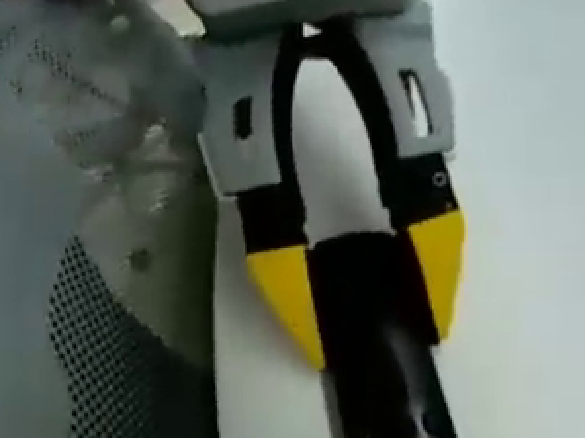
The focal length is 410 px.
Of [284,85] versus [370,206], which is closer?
[284,85]

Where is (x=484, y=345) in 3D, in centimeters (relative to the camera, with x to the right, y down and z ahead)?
(7.5, 5.0, 14.6)

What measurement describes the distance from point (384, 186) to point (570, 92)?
0.683 feet

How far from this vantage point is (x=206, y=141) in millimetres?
147

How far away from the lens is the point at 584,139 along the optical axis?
211 millimetres

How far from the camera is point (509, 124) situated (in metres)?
0.228

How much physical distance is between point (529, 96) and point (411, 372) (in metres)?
0.219

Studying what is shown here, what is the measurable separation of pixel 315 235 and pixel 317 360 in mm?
67

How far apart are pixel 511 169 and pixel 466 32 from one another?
0.183 metres

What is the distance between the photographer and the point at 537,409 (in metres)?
0.124

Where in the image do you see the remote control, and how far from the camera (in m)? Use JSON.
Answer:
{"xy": [380, 364], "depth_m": 0.133}

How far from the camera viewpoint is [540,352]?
0.138 metres

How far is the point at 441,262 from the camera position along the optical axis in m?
0.137

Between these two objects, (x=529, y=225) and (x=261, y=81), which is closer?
(x=261, y=81)

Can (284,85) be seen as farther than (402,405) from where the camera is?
Yes

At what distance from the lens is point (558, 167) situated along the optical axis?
19.9 cm

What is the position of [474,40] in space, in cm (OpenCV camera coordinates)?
(14.2, -15.9, 30.7)

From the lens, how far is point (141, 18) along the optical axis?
0.701 ft
